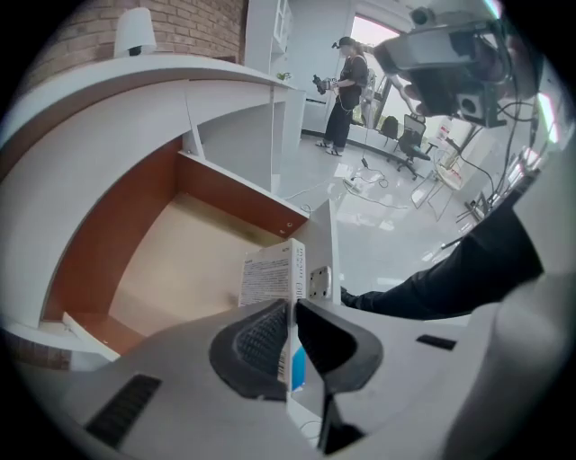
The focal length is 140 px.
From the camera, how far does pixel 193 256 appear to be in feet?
0.69

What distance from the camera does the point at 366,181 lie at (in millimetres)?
1431

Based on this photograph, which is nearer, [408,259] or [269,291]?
[269,291]

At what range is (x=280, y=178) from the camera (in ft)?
3.96

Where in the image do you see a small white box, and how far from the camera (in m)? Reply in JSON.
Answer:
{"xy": [269, 274], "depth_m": 0.125}

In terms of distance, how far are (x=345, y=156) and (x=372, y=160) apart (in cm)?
59.1

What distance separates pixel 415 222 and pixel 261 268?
5.794 feet

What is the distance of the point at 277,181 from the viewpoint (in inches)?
44.57

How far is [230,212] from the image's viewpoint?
0.906ft

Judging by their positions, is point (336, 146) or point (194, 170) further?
point (336, 146)

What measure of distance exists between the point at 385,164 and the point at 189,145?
2.77 meters

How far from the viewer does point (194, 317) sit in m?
0.17

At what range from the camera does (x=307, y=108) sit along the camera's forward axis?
1847 millimetres

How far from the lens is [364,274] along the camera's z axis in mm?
757

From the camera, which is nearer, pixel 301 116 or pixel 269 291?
pixel 269 291

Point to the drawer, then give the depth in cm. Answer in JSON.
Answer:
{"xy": [180, 261], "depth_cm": 19.4}

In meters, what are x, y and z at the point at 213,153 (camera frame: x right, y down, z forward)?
(-0.440, -0.438, 0.658)

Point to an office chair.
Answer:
[414, 136]

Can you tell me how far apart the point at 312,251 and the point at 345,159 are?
198.3cm

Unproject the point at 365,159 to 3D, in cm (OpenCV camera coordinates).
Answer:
(123.5, -113.9, 190.1)
